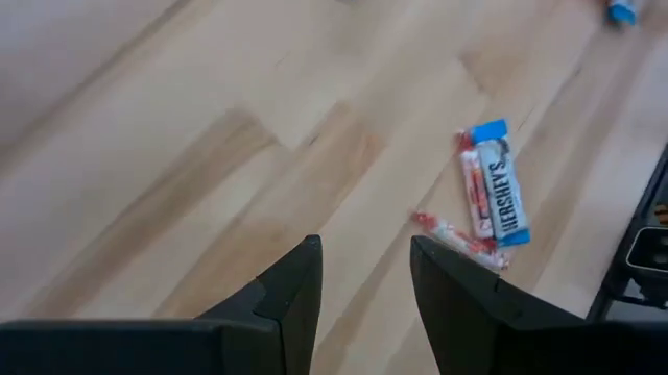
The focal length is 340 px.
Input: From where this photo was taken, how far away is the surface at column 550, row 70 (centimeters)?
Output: ~28.4 centimeters
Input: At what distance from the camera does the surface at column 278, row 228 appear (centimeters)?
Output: ~19.4 centimeters
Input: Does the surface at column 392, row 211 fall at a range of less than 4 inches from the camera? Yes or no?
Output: No
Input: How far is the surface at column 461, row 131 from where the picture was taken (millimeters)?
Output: ~246 millimeters
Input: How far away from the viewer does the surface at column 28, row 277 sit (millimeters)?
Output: ~152 millimeters
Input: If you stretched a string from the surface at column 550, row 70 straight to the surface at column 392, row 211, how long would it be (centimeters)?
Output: ~19.6 centimeters
